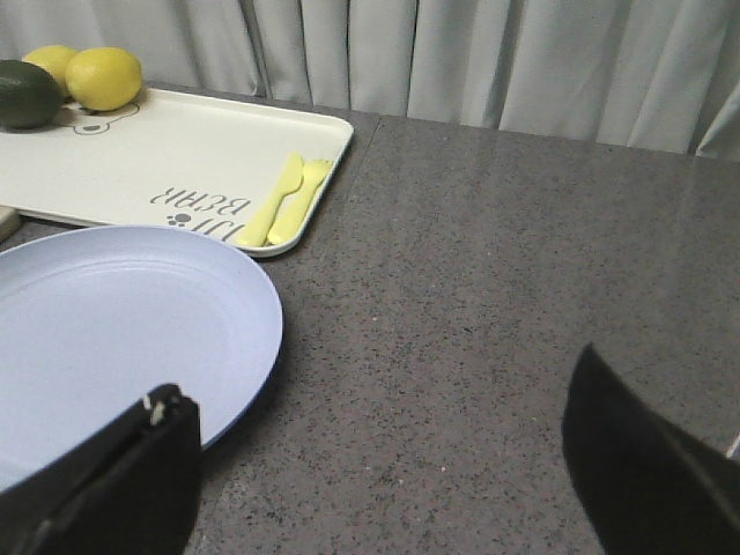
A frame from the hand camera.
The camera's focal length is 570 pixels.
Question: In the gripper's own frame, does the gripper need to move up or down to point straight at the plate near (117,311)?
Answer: down

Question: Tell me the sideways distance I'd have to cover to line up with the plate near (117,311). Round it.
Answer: 7 inches left

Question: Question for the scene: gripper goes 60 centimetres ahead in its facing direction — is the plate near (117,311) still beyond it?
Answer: nope

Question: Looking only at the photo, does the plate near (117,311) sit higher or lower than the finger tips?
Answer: higher

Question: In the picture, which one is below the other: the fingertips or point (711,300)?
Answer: the fingertips

